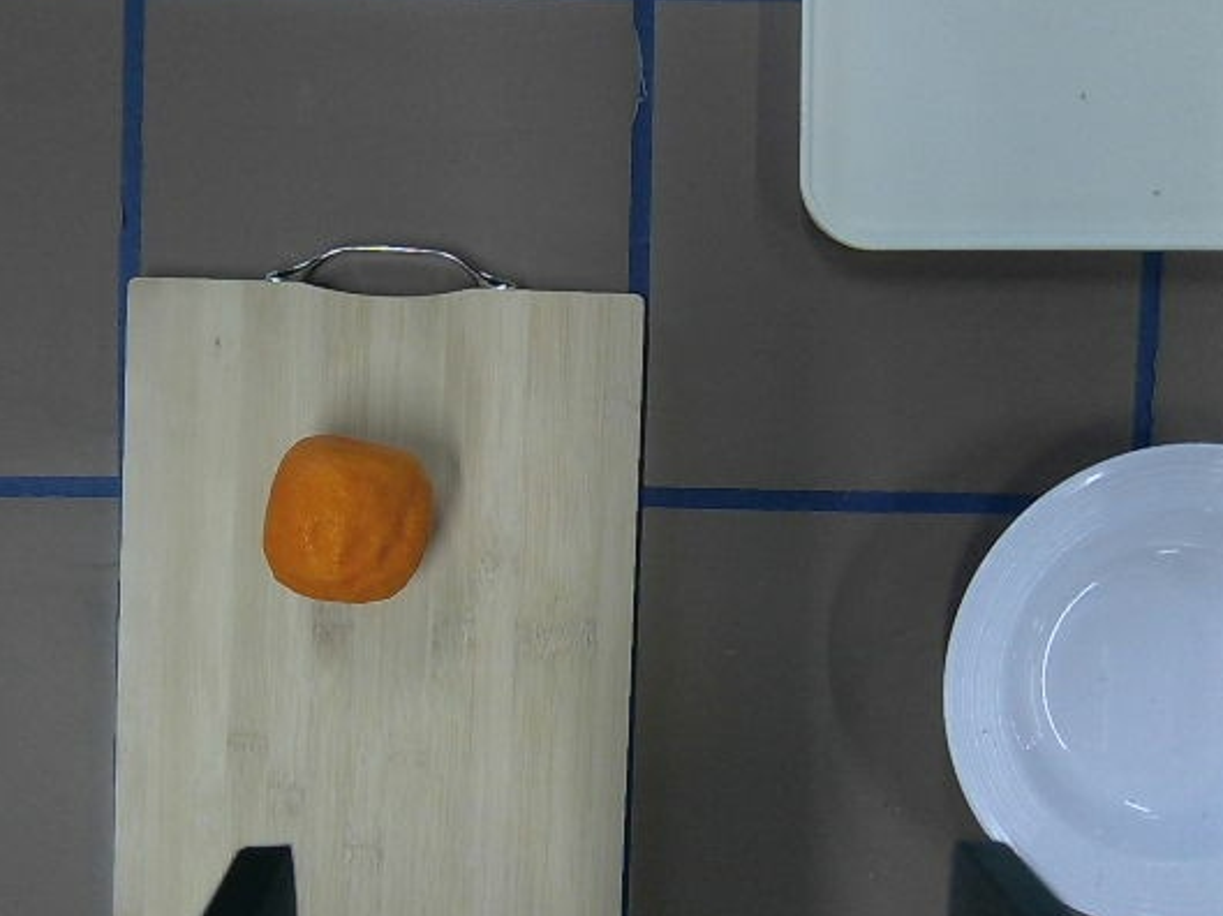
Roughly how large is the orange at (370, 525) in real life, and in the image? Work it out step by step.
Physical span ~ 6.8 cm
Opposite edges: (269, 505), (428, 537)
Span in the image = sqrt((428 - 269)**2 + (537 - 505)**2) = 162 px
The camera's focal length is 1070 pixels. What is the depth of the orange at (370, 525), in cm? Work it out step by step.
Distance from the camera = focal length * physical span / span in the image = 1070 * 6.8 / 162 = 44.9 cm
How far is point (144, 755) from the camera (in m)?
0.52
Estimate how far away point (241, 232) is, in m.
0.52
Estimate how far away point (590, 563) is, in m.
0.51
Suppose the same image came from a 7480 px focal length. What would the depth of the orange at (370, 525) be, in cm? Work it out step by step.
Distance from the camera = focal length * physical span / span in the image = 7480 * 6.8 / 162 = 314.0 cm
